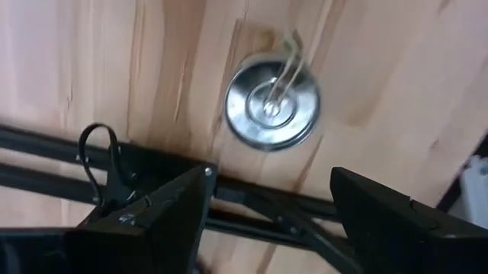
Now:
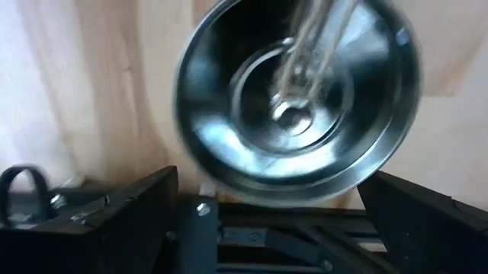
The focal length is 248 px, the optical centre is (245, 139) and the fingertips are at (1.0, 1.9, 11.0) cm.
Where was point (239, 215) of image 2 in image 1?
[227, 182]
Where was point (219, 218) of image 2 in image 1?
[216, 181]
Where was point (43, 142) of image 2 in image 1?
[114, 113]
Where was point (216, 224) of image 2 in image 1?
[213, 186]
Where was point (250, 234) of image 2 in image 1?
[234, 194]
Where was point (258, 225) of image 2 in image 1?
[240, 189]
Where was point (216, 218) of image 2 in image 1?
[214, 180]
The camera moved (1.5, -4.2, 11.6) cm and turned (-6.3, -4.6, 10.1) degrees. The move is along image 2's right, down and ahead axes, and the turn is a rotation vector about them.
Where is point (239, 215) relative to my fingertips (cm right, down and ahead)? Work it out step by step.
Match in image 1: (227, 182)
Lens distortion: small
With the camera's turn undone = (227, 182) rotated by (6.3, 4.6, -10.1) degrees = (252, 155)
Parallax in y = 155 − 215 = -60 px
Pixels from centre = 155 − 139 = 16 px
Depth = (focal length × move down − pixels from centre × move ahead) ÷ parallax = (248 × (-4.2) − 16 × 11.6) ÷ (-60) = (-1041.6 − 185.6) ÷ (-60) = -1227.2 ÷ (-60) = 20.5 cm
Right of the camera = (x − centre x) × depth ÷ focal length = (239 − 245) × 20.5 ÷ 248 = -0.5 cm
Down from the camera = (y − centre y) × depth ÷ focal length = (215 − 139) × 20.5 ÷ 248 = 6.3 cm
Offset = (right, down, depth) − fingertips = (-0.5, 6.3, 20.5) − (1.0, 1.9, 11.0) = (-1.5, 4.4, 9.5) cm
Between the fingers? no
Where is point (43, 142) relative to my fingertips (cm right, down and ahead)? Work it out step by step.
Match in image 1: (114, 113)
Lens distortion: small
With the camera's turn undone = (114, 113) rotated by (6.3, 4.6, -10.1) degrees = (132, 108)
Parallax in x = 132 − 43 = 89 px
Pixels from centre = 132 − 245 = -113 px
Depth = (focal length × move right − pixels from centre × move ahead) ÷ parallax = (248 × 1.5 − (-113) × 11.6) ÷ 89 = (372 − (-1310.8)) ÷ 89 = 1682.8 ÷ 89 = 18.9 cm
Right of the camera ≈ -15.6 cm
Down from the camera ≈ 0.2 cm
Offset = (right, down, depth) − fingertips = (-15.6, 0.2, 18.9) − (1.0, 1.9, 11.0) = (-16.6, -1.7, 7.9) cm
Between the fingers? no
